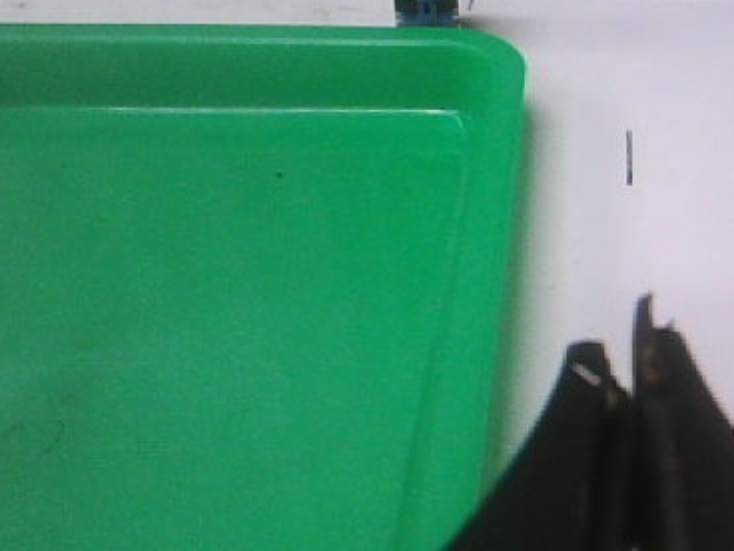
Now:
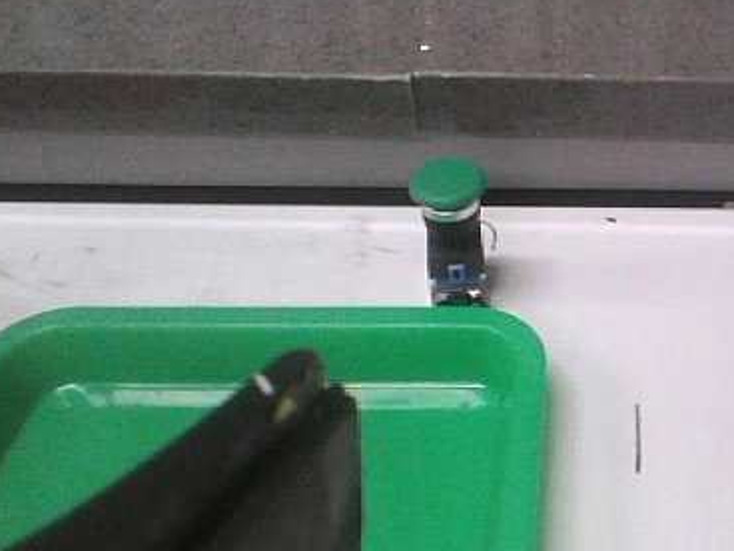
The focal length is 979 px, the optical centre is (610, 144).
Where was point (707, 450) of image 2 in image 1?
[706, 168]
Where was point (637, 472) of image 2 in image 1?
[628, 185]
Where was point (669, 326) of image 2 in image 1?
[663, 69]
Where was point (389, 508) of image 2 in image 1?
[343, 212]
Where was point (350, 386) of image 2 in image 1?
[302, 113]
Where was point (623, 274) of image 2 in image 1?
[612, 28]
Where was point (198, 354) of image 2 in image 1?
[128, 72]
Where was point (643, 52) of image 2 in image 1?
out of view
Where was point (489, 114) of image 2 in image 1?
out of view
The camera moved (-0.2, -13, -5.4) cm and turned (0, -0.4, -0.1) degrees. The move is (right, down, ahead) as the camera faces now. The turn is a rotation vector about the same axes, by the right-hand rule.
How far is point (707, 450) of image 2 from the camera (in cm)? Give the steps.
Same point in image 1: (706, 168)
Lens distortion: small
Corrected for the turn = (706, 168) rotated by (0, 0.4, 0.1) degrees = (713, 168)
Disparity in y = 168 - 450 = -282 px
Pixels from centre = 168 - 144 = 24 px
Depth = (focal length * move down - pixels from centre * move ahead) / disparity = (979 * (-13) - 24 * (-5.4)) / (-282) = (-12727 - (-129.6)) / (-282) = -12597.4 / (-282) = 44.7 cm
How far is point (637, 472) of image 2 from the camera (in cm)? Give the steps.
Same point in image 1: (628, 185)
Lens distortion: small
Corrected for the turn = (628, 185) rotated by (0, 0.4, 0.1) degrees = (635, 185)
Disparity in y = 185 - 472 = -287 px
Pixels from centre = 185 - 144 = 41 px
Depth = (focal length * move down - pixels from centre * move ahead) / disparity = (979 * (-13) - 41 * (-5.4)) / (-287) = (-12727 - (-221.4)) / (-287) = -12505.6 / (-287) = 43.6 cm
